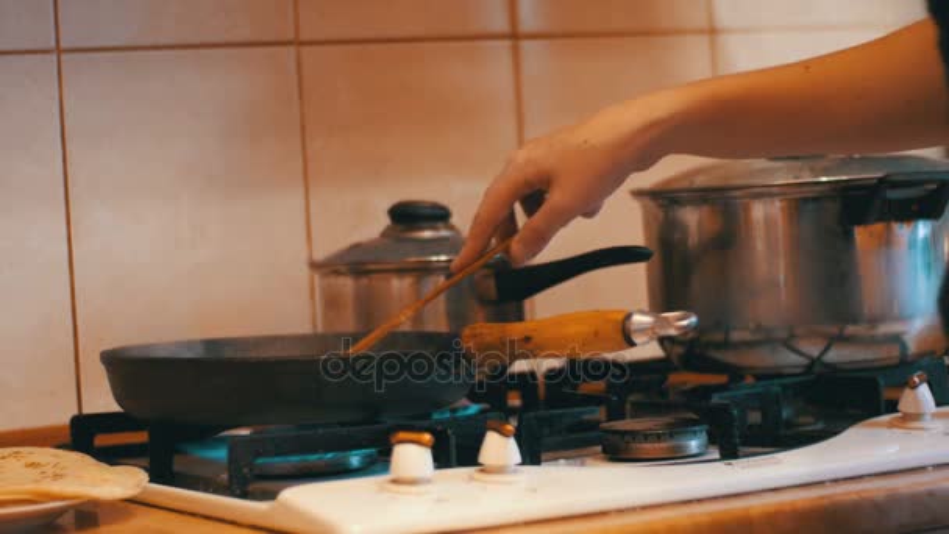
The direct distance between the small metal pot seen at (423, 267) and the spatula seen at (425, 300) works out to 0.6 ft.
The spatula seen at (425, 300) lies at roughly 4.8 ft from the camera.
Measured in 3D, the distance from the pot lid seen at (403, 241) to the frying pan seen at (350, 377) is 1.2 ft.
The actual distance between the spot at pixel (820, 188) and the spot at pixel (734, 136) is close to 0.5 ft.
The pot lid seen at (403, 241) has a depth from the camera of 5.4 ft.
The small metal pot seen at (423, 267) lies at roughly 5.3 ft from the camera.
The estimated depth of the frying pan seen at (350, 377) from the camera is 4.2 ft.
